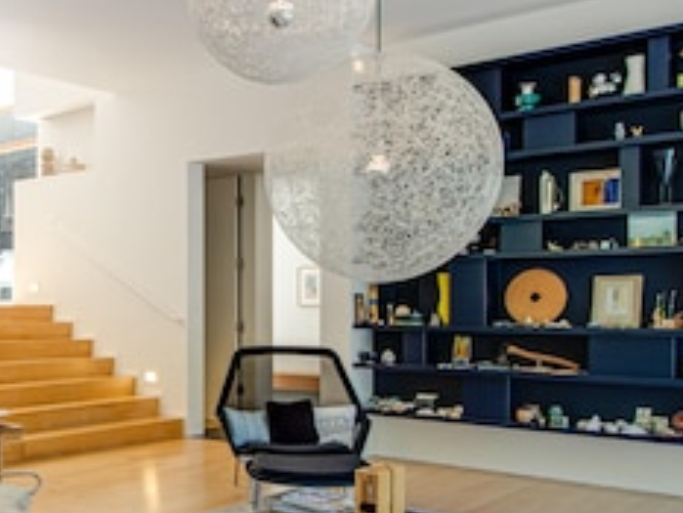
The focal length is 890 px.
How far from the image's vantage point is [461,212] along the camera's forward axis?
3.27 m

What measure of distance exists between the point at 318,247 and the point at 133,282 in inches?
192

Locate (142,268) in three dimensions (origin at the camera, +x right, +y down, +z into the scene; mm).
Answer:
(-1795, 100, 7872)

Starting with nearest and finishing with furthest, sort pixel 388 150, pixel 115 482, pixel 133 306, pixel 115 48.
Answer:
pixel 388 150, pixel 115 482, pixel 115 48, pixel 133 306

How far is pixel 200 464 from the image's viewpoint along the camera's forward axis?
6258mm

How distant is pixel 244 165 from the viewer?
26.2 feet

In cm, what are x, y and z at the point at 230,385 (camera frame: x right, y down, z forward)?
(-63, 73, 499)

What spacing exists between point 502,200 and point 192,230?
2.62 meters

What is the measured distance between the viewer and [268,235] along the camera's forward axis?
8347 mm

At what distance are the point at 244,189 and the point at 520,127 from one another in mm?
2796

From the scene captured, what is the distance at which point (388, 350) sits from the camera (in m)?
6.78

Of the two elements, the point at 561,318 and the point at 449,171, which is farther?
the point at 561,318

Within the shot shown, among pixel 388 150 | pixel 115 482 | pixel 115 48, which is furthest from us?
pixel 115 48

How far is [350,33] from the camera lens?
2873 mm

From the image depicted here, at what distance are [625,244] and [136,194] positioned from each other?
4056 mm

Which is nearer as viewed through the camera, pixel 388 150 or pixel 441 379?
pixel 388 150

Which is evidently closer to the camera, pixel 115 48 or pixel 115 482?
pixel 115 482

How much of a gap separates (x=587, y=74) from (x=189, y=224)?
3.19 m

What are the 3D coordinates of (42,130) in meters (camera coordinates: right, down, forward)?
(-3.15, -1.35, 9.08)

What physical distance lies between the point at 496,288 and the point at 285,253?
366 cm

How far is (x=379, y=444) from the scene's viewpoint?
6823 mm

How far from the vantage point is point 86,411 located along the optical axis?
22.5ft

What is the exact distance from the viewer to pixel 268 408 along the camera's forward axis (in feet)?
16.3
